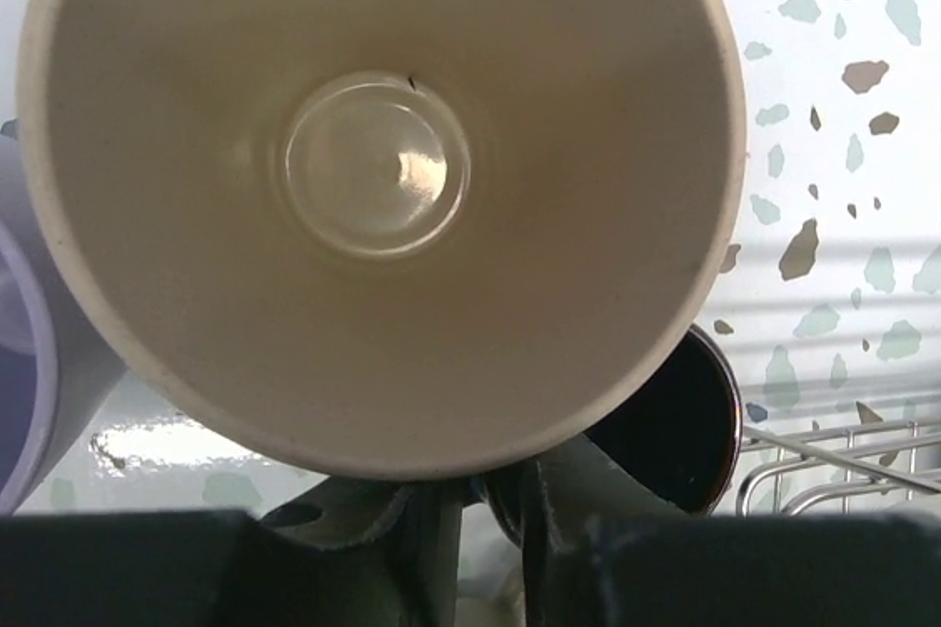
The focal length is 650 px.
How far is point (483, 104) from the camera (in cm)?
15.3
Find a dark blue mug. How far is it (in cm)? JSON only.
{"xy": [679, 424], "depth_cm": 16.3}
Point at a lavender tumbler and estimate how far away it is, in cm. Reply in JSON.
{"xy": [20, 349], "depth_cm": 17.8}
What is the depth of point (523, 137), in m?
0.146
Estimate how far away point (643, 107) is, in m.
0.107
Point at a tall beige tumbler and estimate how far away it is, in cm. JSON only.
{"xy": [379, 149], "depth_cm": 16.7}
